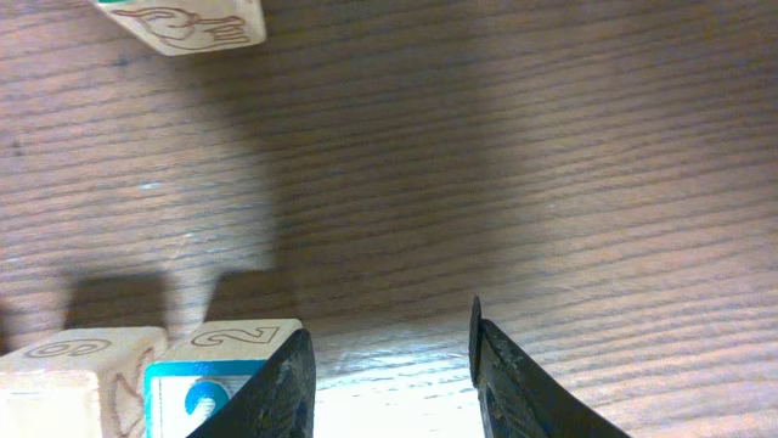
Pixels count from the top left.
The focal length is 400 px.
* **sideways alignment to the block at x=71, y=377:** Left: 68 millimeters
